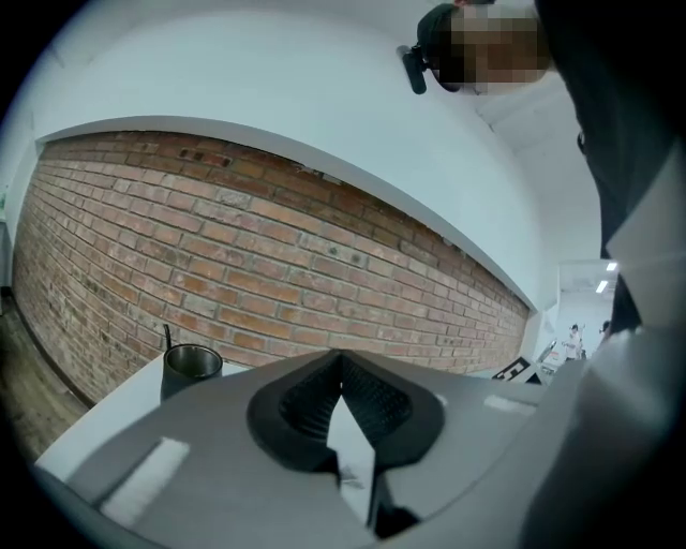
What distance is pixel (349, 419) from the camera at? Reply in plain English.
That's 34.9 cm.
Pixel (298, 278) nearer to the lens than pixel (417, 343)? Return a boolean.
True
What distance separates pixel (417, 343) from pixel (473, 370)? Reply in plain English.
Roughly 71.3 cm in a straight line.
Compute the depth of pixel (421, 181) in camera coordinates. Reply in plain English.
About 47.8 cm from the camera.
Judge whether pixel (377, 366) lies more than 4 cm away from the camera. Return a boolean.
True
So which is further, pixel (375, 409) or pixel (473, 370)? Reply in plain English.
Pixel (473, 370) is the more distant one.
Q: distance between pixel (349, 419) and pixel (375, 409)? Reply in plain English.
Roughly 42.7 cm in a straight line.
